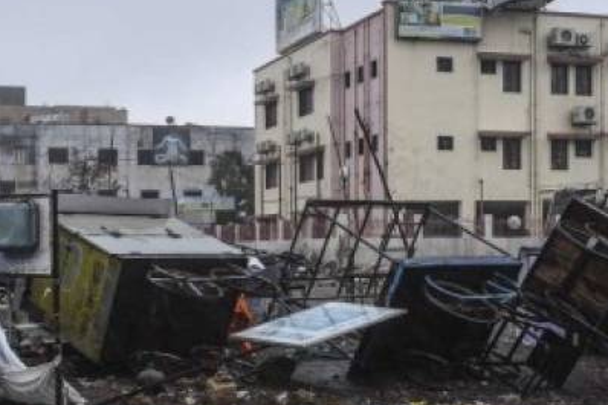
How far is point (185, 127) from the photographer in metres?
61.5

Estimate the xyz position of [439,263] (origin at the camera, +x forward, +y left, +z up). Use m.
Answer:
(9.99, -1.36, -0.63)

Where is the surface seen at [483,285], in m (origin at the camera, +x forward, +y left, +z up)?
(10.37, -1.88, -0.87)

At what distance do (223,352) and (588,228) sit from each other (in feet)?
13.3

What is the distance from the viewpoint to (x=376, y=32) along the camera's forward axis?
127 feet

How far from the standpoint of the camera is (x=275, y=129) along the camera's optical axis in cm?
4700

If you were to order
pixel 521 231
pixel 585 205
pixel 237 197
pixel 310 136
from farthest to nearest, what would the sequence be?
pixel 237 197
pixel 310 136
pixel 521 231
pixel 585 205

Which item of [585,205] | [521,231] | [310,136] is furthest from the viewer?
[310,136]

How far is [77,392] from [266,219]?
26581 millimetres

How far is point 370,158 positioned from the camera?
126 ft

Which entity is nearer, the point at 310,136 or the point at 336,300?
the point at 336,300

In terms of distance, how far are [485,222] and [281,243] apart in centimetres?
735

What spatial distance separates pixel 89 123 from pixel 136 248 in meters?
51.5

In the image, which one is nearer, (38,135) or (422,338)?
(422,338)

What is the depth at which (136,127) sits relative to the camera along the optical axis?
2344 inches

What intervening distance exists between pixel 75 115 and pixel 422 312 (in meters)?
58.8

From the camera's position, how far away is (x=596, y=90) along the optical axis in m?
41.4

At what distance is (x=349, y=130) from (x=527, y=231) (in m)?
10.2

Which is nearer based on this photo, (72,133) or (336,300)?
(336,300)

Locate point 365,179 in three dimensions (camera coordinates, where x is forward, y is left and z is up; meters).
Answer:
(39.38, -2.44, 0.89)

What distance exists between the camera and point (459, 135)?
3932 cm

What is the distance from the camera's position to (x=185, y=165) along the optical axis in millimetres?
61325

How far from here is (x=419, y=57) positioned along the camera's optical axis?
1525 inches
